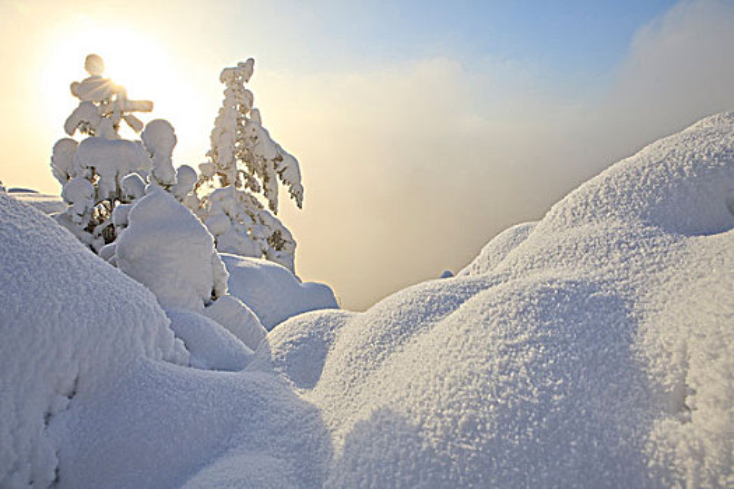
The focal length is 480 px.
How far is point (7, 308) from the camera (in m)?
2.492
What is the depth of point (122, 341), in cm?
275.6
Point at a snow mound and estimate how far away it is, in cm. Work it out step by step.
Position in the image: (171, 253)
Edge pixels: (134, 204), (207, 303)
Span in the image = sqrt((207 - 134)^2 + (303 - 204)^2) = 123 px
Actual span: about 120.0 cm
Distance = focal length * actual span / span in the image = 480 * 120.0 / 123 = 468.3 cm
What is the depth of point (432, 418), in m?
2.296
